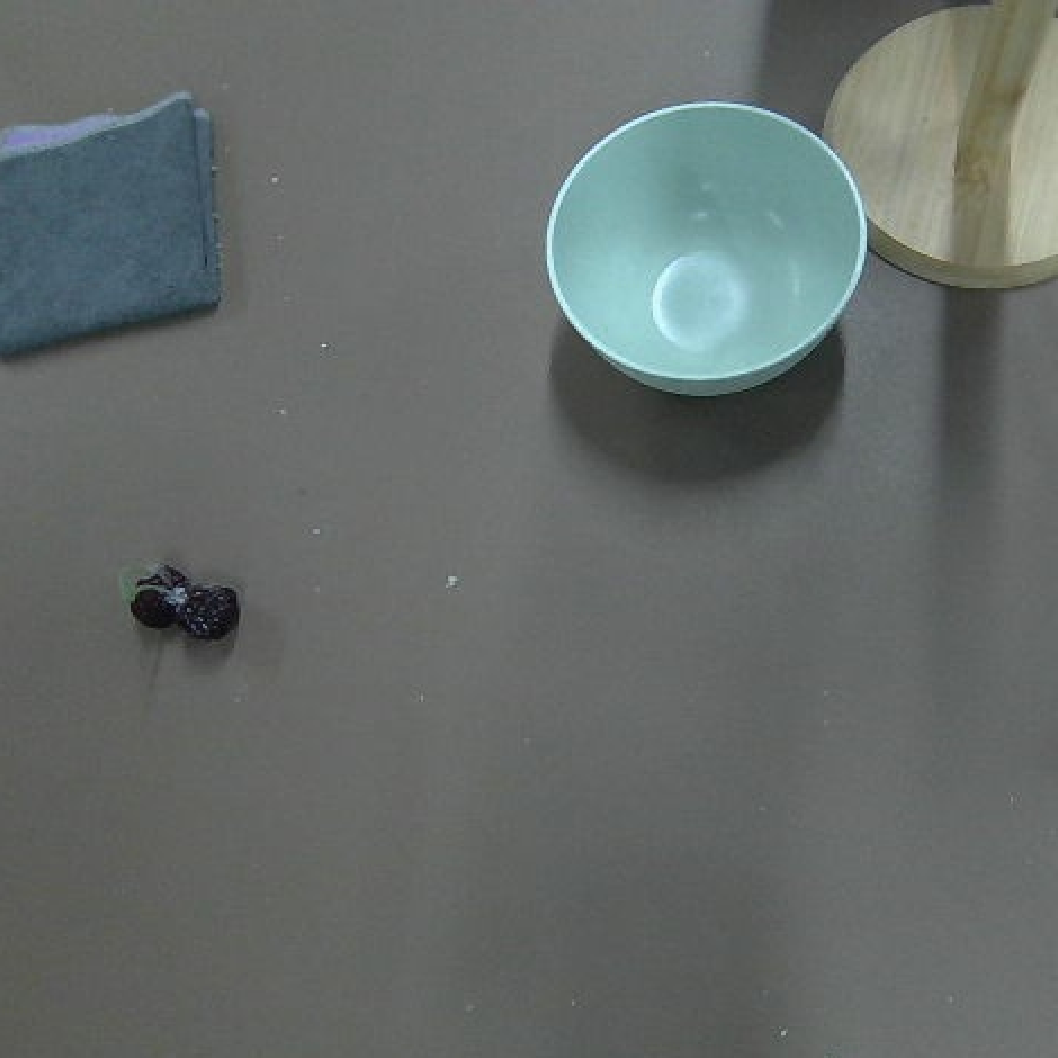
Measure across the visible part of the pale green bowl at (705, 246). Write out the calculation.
Real span ≈ 13.1 cm
Edges: (599, 351), (815, 135)
Span in the image = sqrt((815 - 599)^2 + (351 - 135)^2) = 305 px
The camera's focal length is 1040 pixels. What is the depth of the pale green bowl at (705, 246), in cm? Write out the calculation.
Depth = focal length * real span / span in the image = 1040 * 13.1 / 305 = 44.7 cm
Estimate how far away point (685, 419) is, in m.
0.47
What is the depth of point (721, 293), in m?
0.48
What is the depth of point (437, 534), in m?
0.47
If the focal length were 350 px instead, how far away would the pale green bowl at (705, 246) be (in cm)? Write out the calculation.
Depth = focal length * real span / span in the image = 350 * 13.1 / 305 = 15.0 cm
